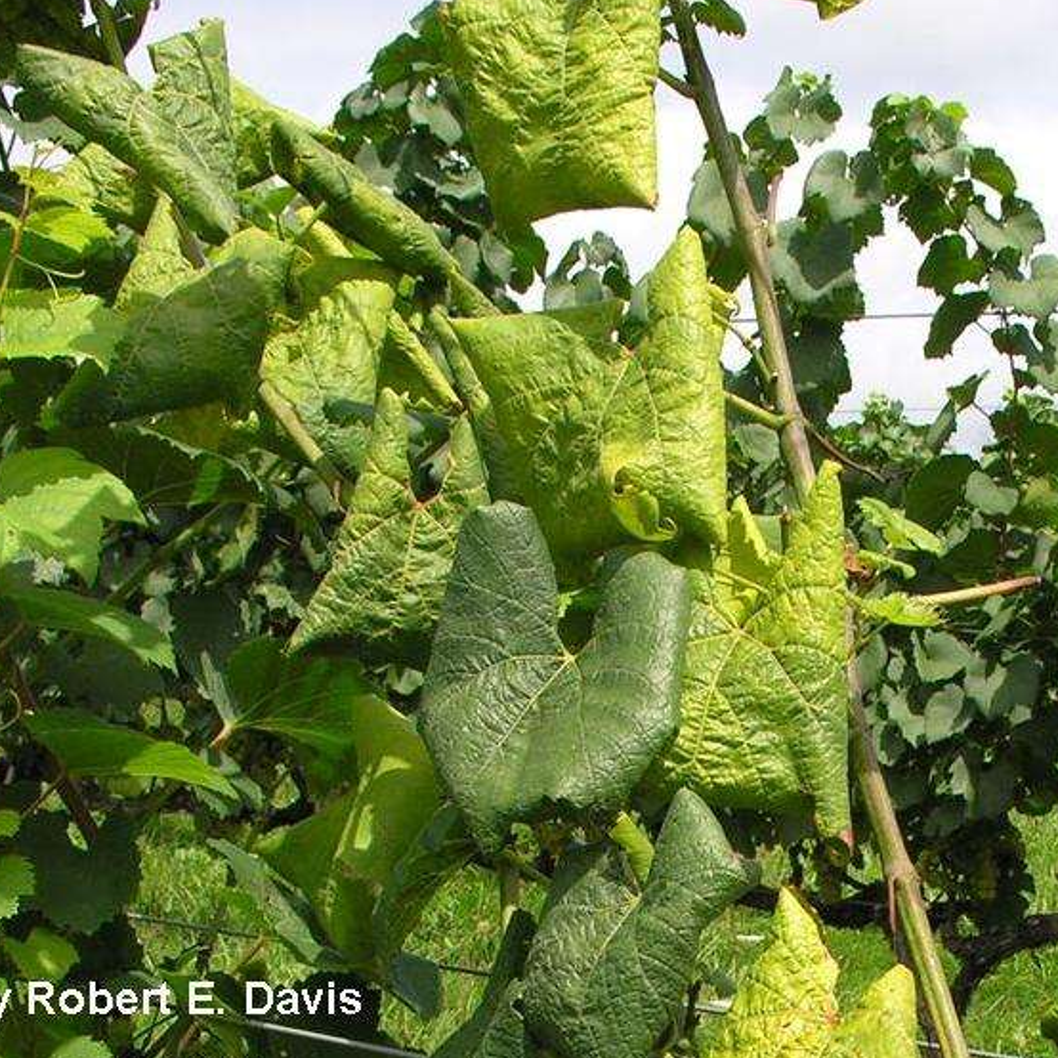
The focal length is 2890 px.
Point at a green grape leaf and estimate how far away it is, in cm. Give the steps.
Location: (770, 671)
Opposite edges: (755, 808), (827, 465)
Apparent span = sqrt((827 - 755)^2 + (808 - 465)^2) = 350 px
Real span: about 13.8 cm
Depth = focal length * real span / apparent span = 2890 * 13.8 / 350 = 113.9 cm
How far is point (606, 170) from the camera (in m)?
1.178
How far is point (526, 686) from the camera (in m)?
1.142
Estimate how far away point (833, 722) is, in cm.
111.7
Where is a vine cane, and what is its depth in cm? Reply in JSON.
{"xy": [801, 484], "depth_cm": 122.8}
